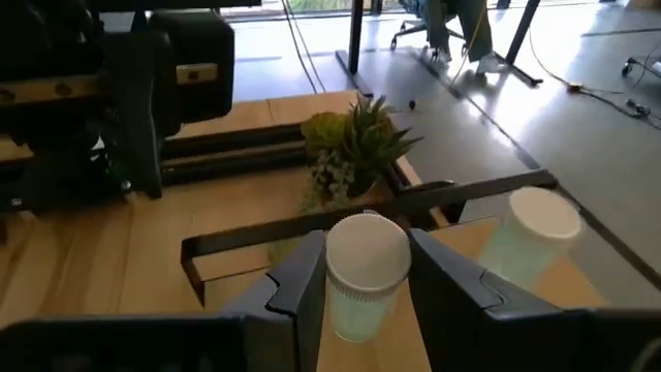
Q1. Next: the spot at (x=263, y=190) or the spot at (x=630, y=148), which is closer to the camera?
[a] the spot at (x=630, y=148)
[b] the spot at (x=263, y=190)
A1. [b]

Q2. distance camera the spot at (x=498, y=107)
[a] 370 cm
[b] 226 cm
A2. [b]

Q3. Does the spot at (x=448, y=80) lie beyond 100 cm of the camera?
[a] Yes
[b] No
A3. [a]

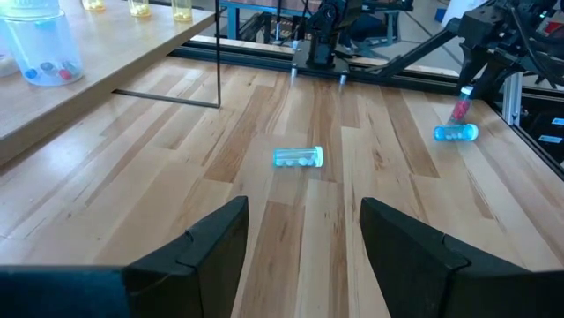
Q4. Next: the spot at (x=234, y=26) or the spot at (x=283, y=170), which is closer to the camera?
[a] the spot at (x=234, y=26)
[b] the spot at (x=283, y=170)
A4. [b]

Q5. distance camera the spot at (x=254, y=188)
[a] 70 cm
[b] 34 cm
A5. [b]

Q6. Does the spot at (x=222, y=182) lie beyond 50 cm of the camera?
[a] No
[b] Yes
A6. [a]

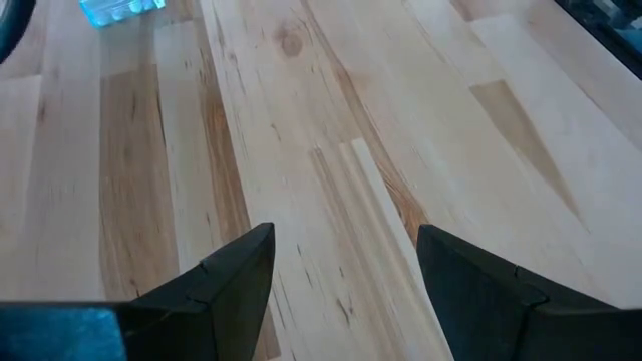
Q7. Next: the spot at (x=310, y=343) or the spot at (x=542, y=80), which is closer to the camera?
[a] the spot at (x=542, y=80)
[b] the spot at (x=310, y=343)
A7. [b]

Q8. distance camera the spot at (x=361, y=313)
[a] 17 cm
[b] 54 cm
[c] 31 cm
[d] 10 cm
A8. [a]

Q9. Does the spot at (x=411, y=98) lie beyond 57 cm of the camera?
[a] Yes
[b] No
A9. [b]

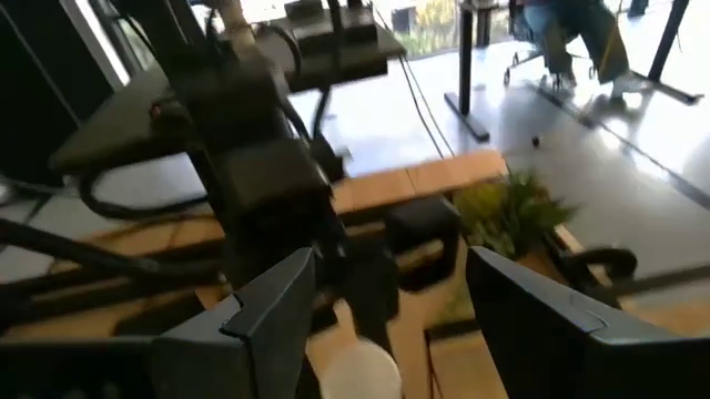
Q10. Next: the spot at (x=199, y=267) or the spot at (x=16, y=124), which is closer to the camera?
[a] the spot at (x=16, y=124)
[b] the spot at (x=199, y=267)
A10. [b]

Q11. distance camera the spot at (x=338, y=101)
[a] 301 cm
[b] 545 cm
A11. [a]

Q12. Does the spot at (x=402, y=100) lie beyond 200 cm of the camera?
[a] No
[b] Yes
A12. [b]

